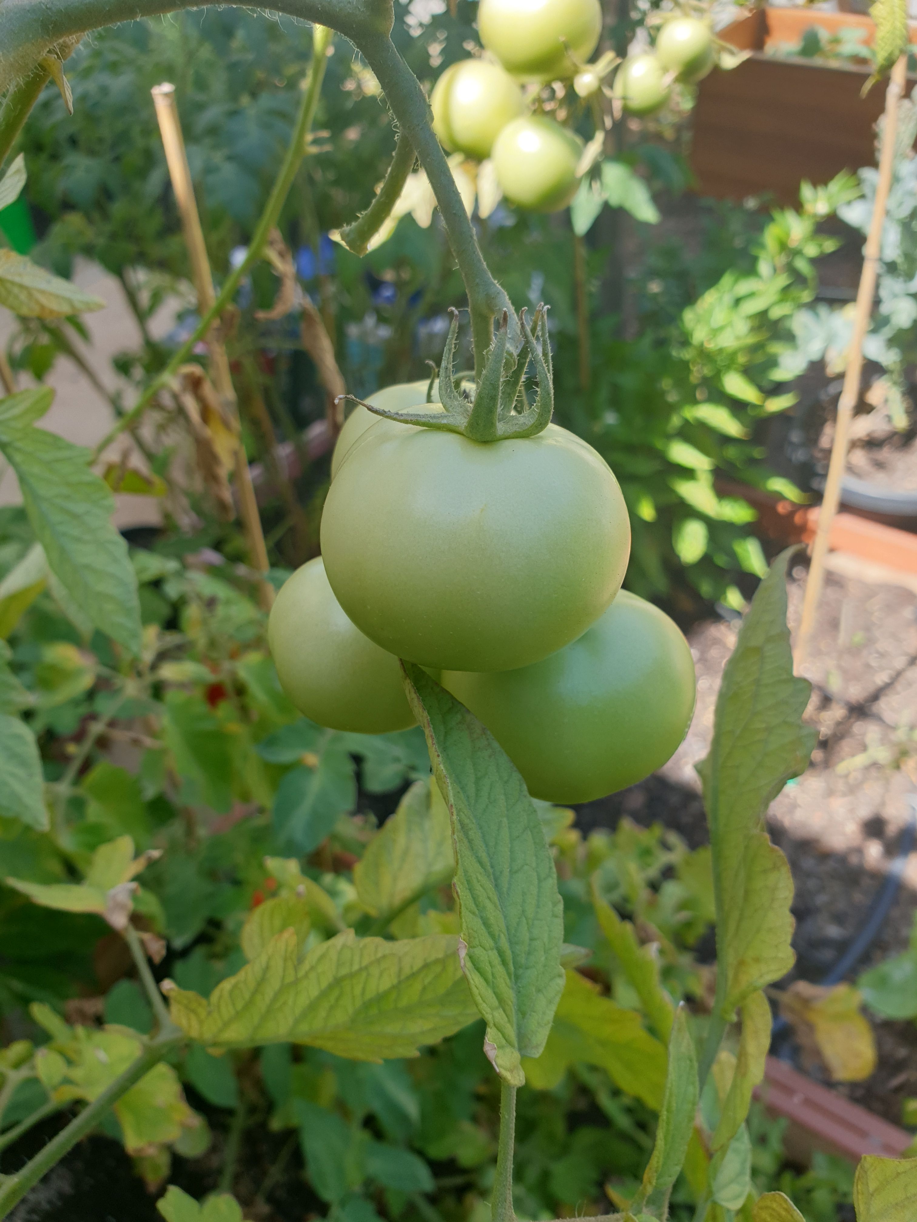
Before the grasp: does the large unripe tomato at pixel (x=473, y=545) fit within a 11 cm grip aperture?
A. Yes
B. No
A. Yes
What's the span of the serrated green leaf at pixel (x=750, y=791) along its longest direction?
A. 33.8 cm
B. 20.6 cm
C. 7.6 cm
D. 12.5 cm
D. 12.5 cm
How far from the plant support stick at pixel (x=204, y=304) is the large unripe tomato at pixel (x=473, y=545)?
A. 171.3 cm
B. 21.9 cm
C. 86.2 cm
D. 43.4 cm
D. 43.4 cm
